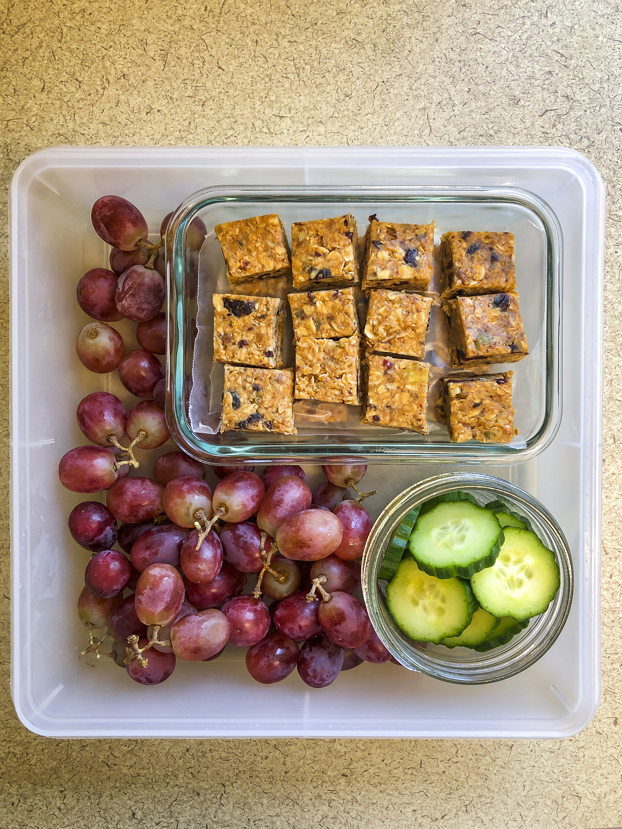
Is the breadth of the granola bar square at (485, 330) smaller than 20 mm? No.
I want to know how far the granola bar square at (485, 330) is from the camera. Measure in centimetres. 34.1 cm.
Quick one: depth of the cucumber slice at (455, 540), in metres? 0.313 m.
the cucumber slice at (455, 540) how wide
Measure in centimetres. 3.8 cm.
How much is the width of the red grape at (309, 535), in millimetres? 22 mm.
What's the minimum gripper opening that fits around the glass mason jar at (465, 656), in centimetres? 9.1 cm.
